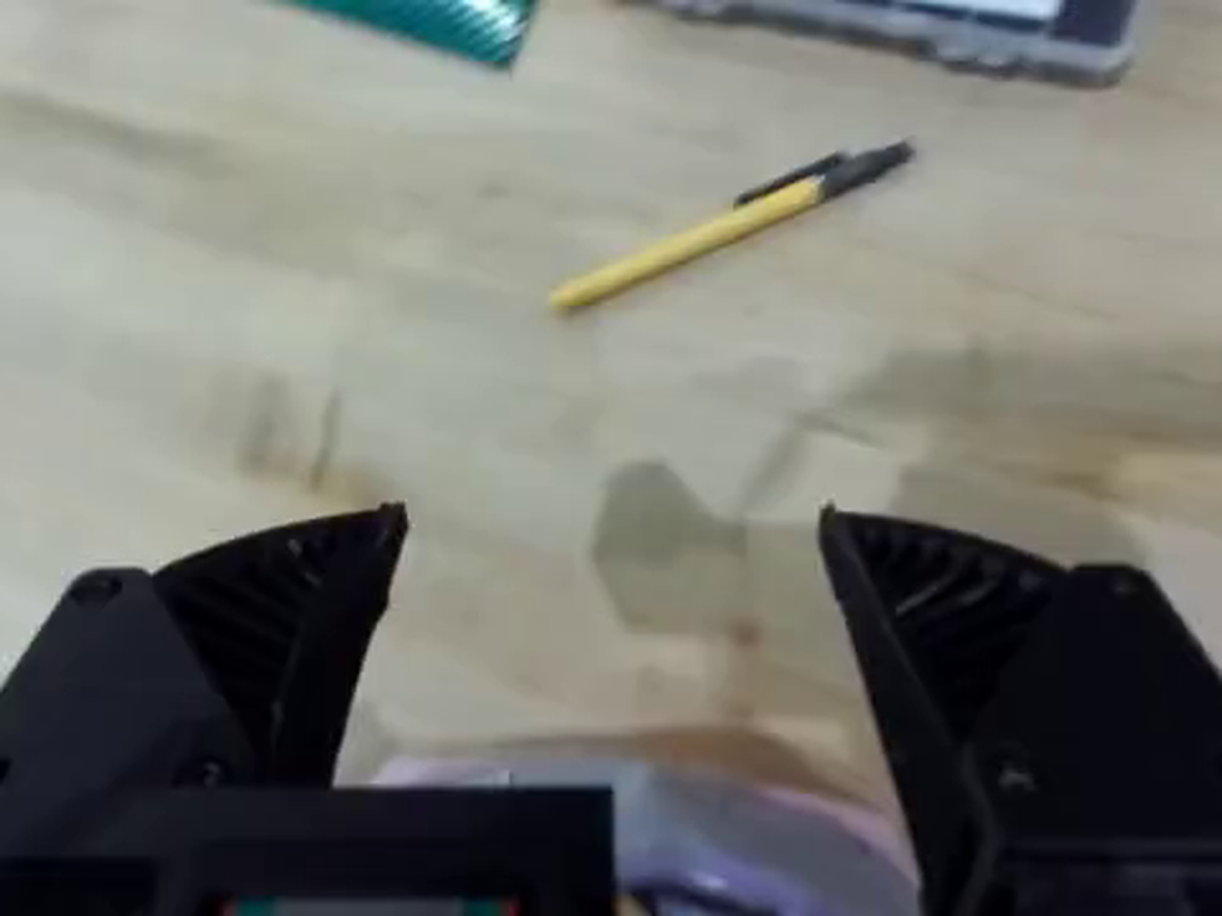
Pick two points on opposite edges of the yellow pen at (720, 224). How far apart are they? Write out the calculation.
Physical size ≈ 14.6 cm
Edges: (551, 299), (906, 144)
Size in pixels = √((906 - 551)² + (299 - 144)²) = 387 px
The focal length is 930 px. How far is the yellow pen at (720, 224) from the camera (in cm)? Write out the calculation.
Distance = focal length × physical size / size in pixels = 930 × 14.6 / 387 = 35.1 cm
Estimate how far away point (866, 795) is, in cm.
34.4
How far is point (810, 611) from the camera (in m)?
0.35
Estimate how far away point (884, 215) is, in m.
0.35
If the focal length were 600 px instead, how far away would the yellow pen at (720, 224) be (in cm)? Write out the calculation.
Distance = focal length × physical size / size in pixels = 600 × 14.6 / 387 = 22.6 cm
